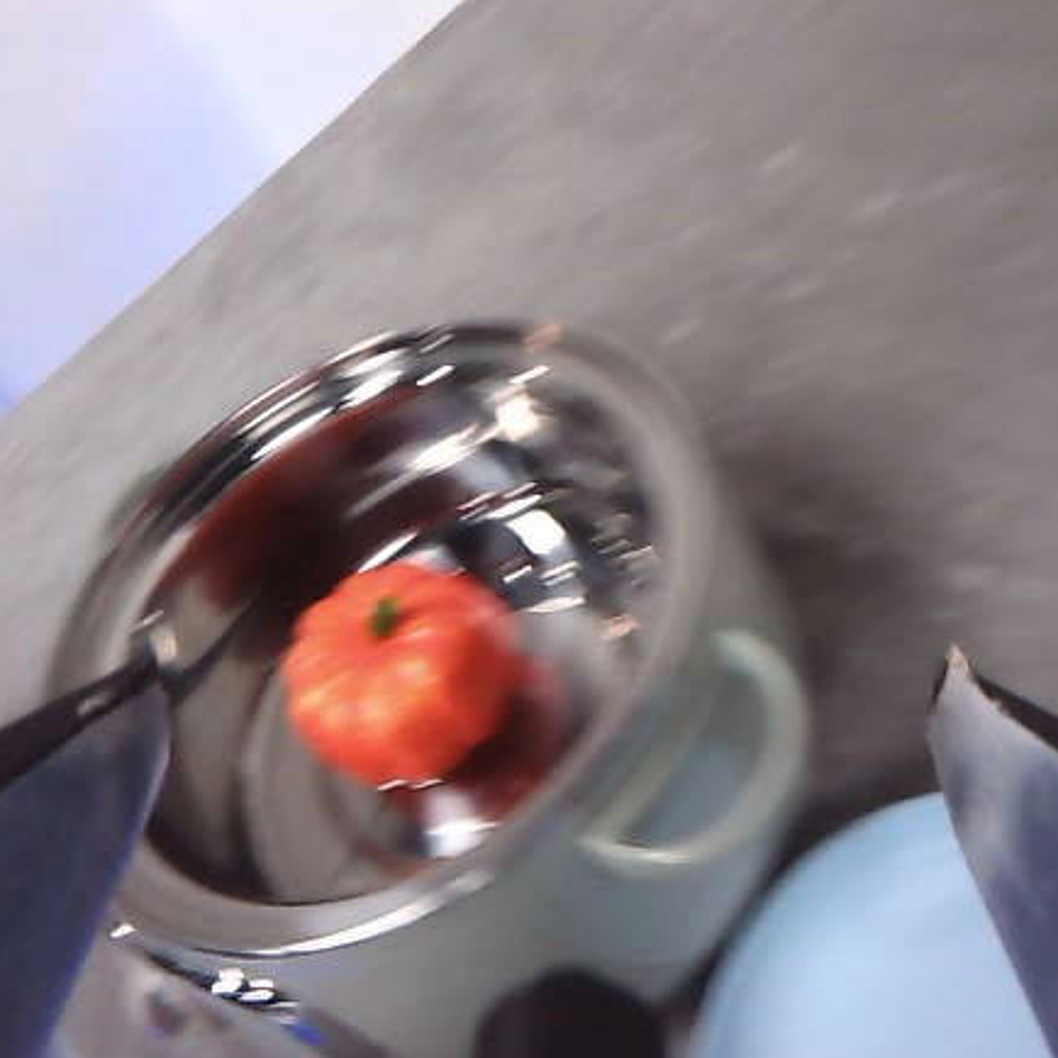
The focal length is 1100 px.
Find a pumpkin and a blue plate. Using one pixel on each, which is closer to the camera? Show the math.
Pumpkin: pixel (401, 671), depth ≈ 36.0 cm
Blue plate: pixel (878, 944), depth ≈ 5.6 cm
Comparison: 5.6 < 36.0
Closer: blue plate
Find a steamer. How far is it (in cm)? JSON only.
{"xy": [486, 362], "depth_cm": 41.4}
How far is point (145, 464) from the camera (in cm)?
69.0
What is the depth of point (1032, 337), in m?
0.483
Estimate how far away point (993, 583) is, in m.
0.417
